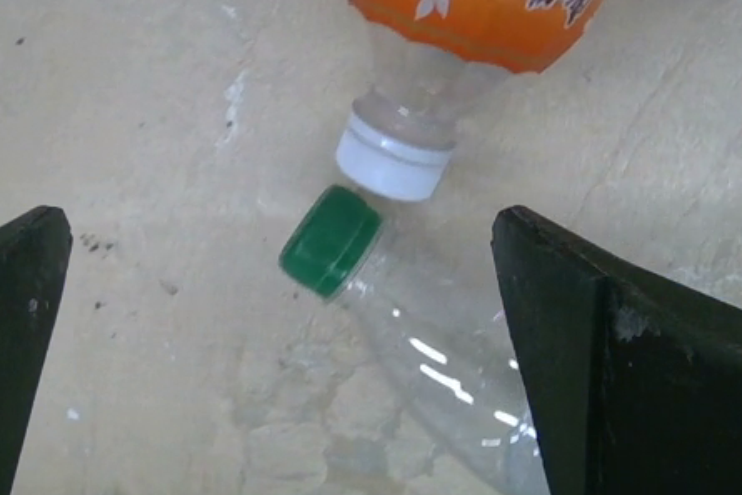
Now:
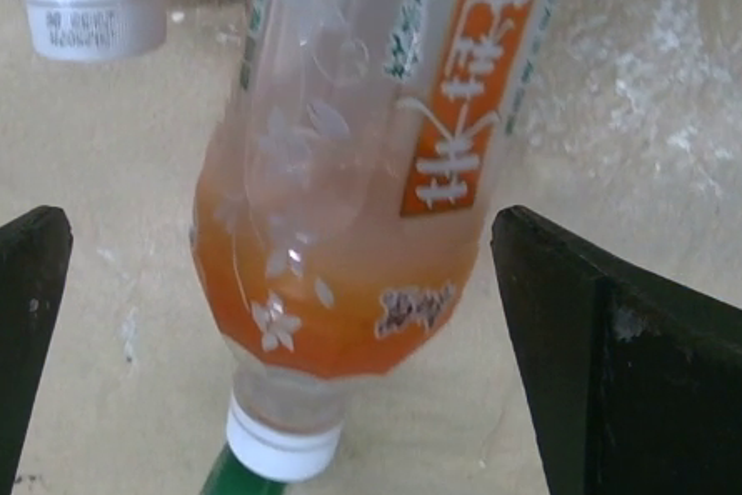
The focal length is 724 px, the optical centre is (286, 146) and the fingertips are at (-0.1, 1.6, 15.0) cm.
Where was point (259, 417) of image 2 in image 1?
[378, 125]
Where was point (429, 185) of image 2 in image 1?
out of view
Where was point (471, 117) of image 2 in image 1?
out of view
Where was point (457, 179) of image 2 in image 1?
out of view
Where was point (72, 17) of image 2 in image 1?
out of view
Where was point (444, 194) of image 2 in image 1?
out of view
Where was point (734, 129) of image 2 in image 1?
out of view
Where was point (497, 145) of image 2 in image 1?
out of view
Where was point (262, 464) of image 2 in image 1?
[372, 177]
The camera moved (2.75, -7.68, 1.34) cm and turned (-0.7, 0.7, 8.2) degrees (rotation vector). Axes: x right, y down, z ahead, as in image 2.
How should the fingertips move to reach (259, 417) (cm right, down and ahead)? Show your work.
In image 1: (378, 125)
Lens distortion: small
Without the rotation = (378, 125) rotated by (0.7, -0.7, -8.2) degrees = (365, 104)
Disparity in y = 104 - 417 = -313 px
Pixels from centre = 104 - 146 = -42 px
Depth = (focal length * move down - pixels from centre * move ahead) / disparity = (724 * (-7.68) - (-42) * 1.34) / (-313) = (-5560.32 - (-56.28)) / (-313) = -5504.04 / (-313) = 17.6 cm
Right of the camera = (x - centre x) * depth / focal length = (259 - 286) * 17.6 / 724 = -0.7 cm
Down from the camera = (y - centre y) * depth / focal length = (417 - 146) * 17.6 / 724 = 6.6 cm
Offset = (right, down, depth) - fingertips = (-0.7, 6.6, 17.6) - (-0.1, 1.6, 15.0) = (-0.6, 5.0, 2.6) cm
Would the fingertips close on that exact spot? no
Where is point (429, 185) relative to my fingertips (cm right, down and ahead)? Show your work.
In image 1: out of view, so can't triangulate
Estimated depth: about 13.4 cm
Right of the camera = (x - centre x) * depth / focal length = (429 - 286) * 13.4 / 724 = 2.6 cm
Down from the camera = (y - centre y) * depth / focal length = (185 - 146) * 13.4 / 724 = 0.7 cm
Offset = (right, down, depth) - fingertips = (2.6, 0.7, 13.4) - (-0.1, 1.6, 15.0) = (2.7, -0.9, -1.6) cm
Would the fingertips close on that exact spot? maybe
